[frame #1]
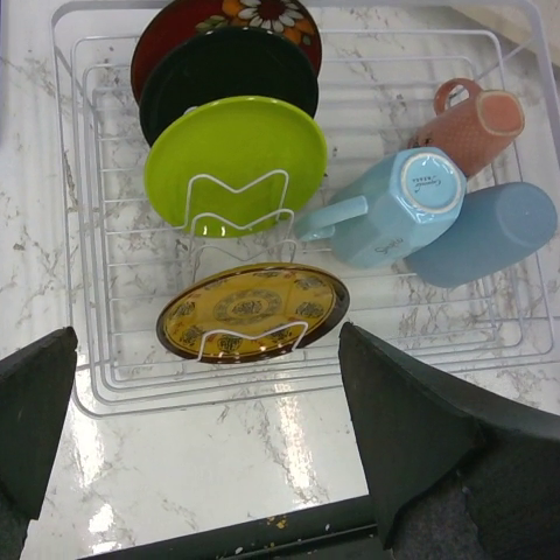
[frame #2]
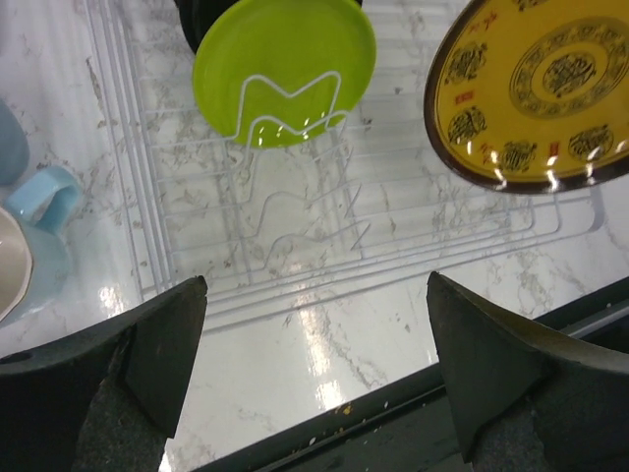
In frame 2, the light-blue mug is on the left.
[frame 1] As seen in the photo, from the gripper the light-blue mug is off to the right.
